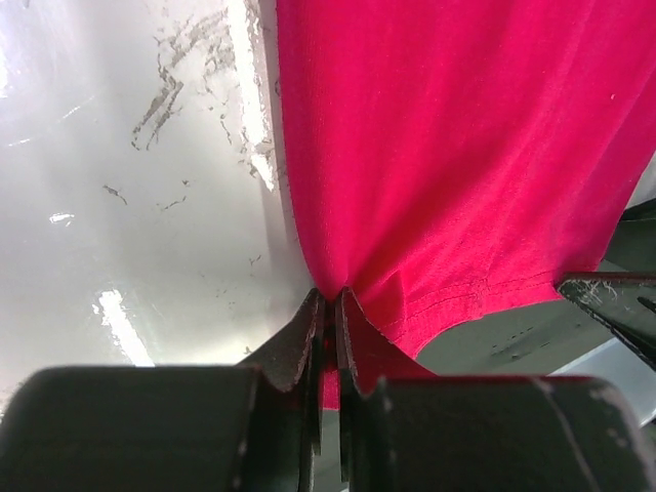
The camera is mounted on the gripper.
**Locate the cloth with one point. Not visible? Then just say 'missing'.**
(x=451, y=154)

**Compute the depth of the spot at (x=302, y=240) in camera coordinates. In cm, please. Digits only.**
13.1

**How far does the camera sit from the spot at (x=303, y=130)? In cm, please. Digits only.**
10.9

